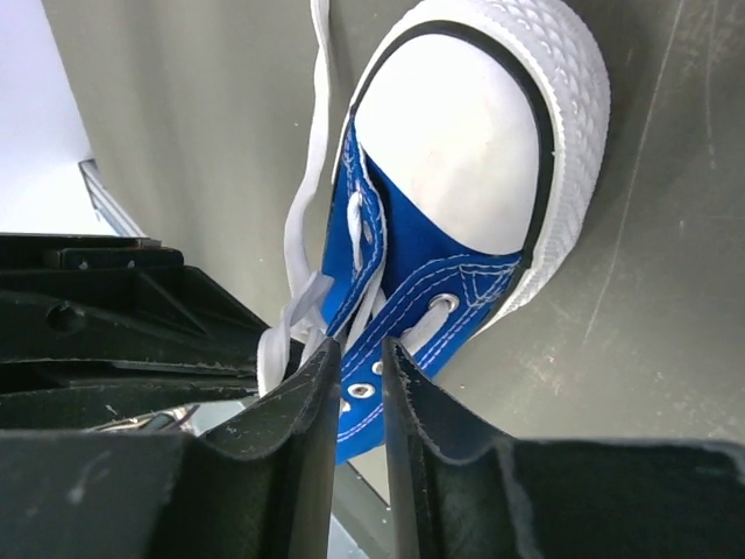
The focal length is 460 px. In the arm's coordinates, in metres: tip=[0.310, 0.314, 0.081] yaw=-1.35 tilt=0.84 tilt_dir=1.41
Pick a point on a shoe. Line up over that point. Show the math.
Shoe: pixel (472, 148)
Where the gripper would land: (369, 339)
Offset right in the image ≈ 0.019 m
Offset up in the image ≈ 0.064 m
Image right, in the arm's axes = (cos(yaw), sin(yaw)) = (cos(-1.35), sin(-1.35)) = (0.219, -0.976)
Image up, in the arm's axes = (-sin(yaw), cos(yaw)) = (0.976, 0.219)
Move = offset right × image right + offset up × image up = 0.019 × (0.219, -0.976) + 0.064 × (0.976, 0.219) = (0.067, -0.005) m
Goal = tip + move = (0.310, 0.314) + (0.067, -0.005) = (0.377, 0.309) m
Distance to move = √(0.067² + (-0.005)²) = 0.067 m
Lined up before moving (within 0.02 m)? 0.067 ≥ 0.02, so no
